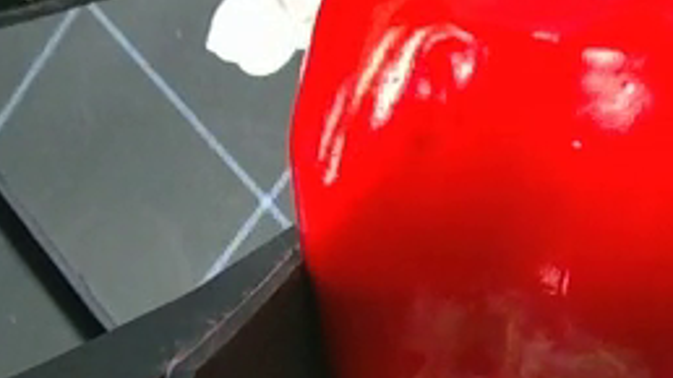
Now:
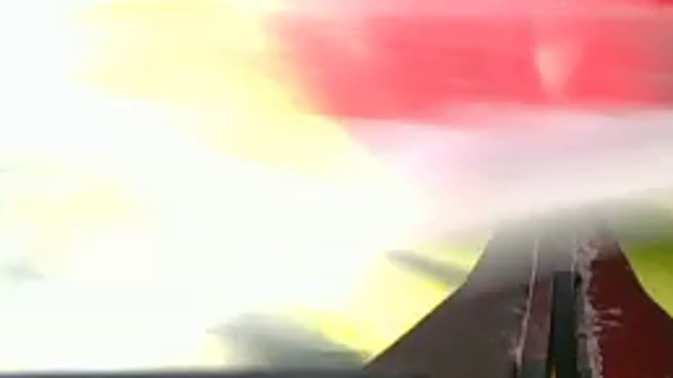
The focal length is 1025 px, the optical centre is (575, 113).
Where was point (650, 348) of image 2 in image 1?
on the gripper
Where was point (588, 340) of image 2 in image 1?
on the gripper
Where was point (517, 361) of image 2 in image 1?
on the gripper
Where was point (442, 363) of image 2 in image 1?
on the gripper
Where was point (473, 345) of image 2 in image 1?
on the gripper
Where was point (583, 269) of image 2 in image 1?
on the gripper
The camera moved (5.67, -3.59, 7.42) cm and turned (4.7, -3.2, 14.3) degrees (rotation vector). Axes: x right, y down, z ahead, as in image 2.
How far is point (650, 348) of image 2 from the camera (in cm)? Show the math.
Match in image 1: it moves with the camera, so can't triangulate
Depth ≈ 9.1 cm
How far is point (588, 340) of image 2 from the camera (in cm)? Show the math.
Match in image 1: it moves with the camera, so can't triangulate
Depth ≈ 9.3 cm
